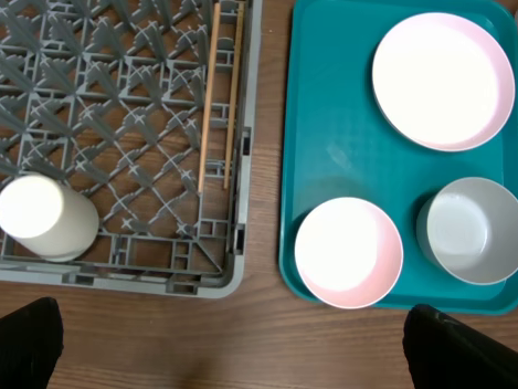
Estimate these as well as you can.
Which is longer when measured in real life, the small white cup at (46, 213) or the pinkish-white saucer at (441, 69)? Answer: pinkish-white saucer
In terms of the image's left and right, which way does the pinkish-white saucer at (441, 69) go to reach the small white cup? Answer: left
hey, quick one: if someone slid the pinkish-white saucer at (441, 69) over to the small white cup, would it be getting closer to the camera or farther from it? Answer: closer
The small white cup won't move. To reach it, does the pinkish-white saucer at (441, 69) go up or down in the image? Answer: down
